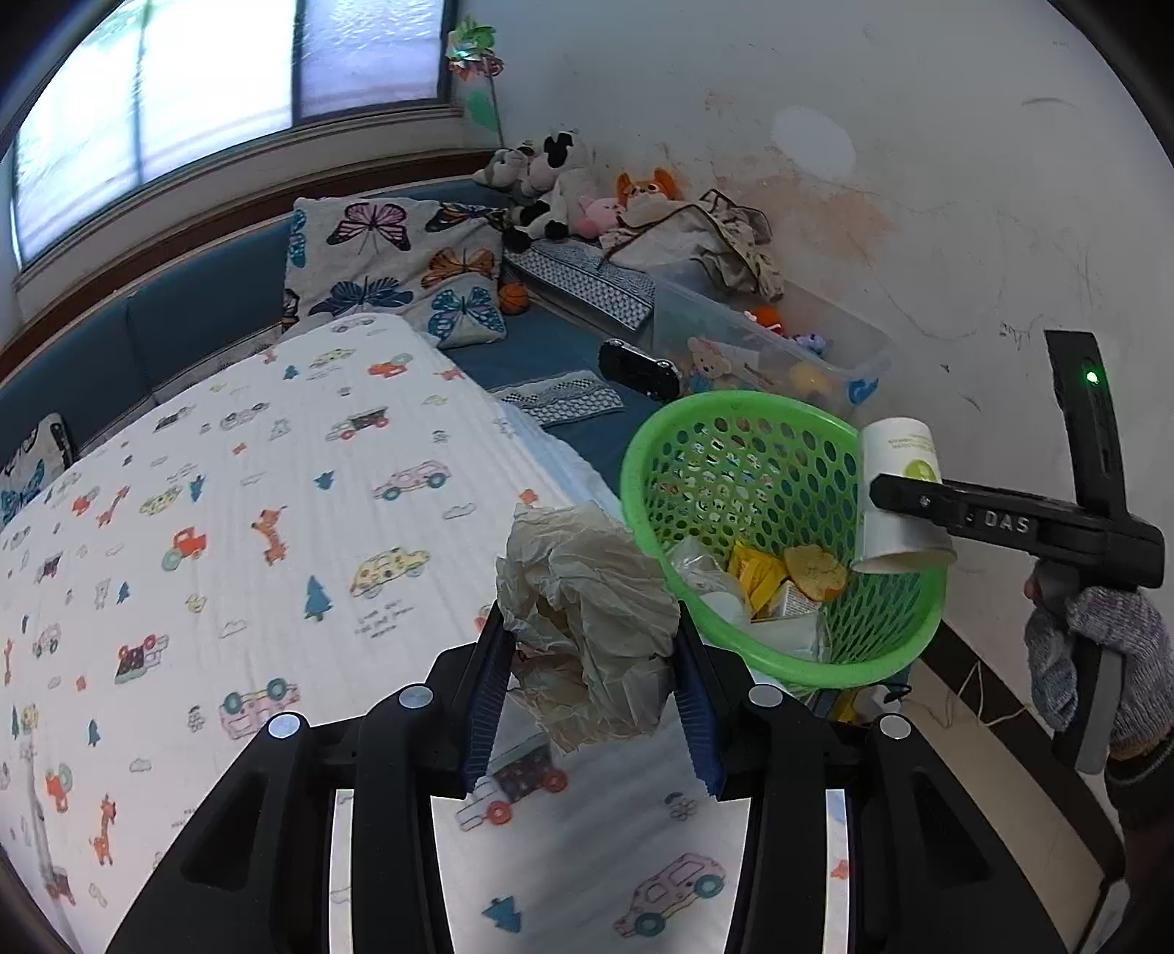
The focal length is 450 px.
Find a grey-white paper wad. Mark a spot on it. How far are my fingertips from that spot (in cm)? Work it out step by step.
Where the fingertips would meet: at (584, 617), depth ~ 13.1 cm
Grey-white paper wad: at (588, 607), depth ~ 9.1 cm
Ahead = object depth - fingertip depth = 9.1 - 13.1 = -4.0 cm
Right of the fingertips ~ 0.1 cm
Down from the fingertips ~ -1.2 cm
Distance = sqrt(ahead**2 + right**2 + down**2) = sqrt((-4.0)**2 + 0.1**2 + (-1.2)**2) = 4.2 cm
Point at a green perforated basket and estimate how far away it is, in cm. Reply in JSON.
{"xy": [756, 468], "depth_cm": 42.5}
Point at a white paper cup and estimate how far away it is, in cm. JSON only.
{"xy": [894, 445], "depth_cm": 21.2}
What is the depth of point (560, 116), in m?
1.015
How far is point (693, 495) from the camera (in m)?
0.437
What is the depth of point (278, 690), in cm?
18.0
